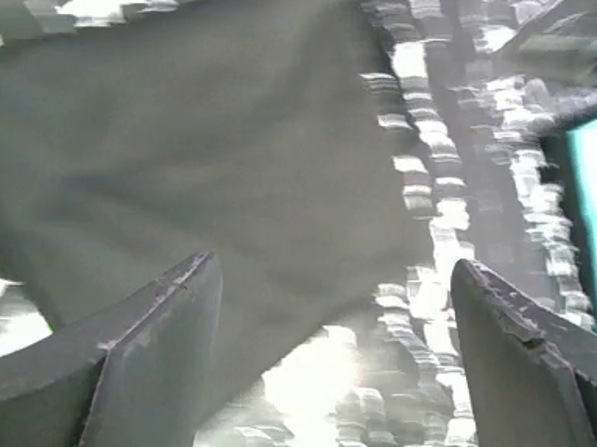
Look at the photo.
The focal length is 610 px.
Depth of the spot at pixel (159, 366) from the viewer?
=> 4.1 in
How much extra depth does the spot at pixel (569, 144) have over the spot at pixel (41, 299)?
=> 9.0 in
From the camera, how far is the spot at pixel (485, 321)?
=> 4.7 in
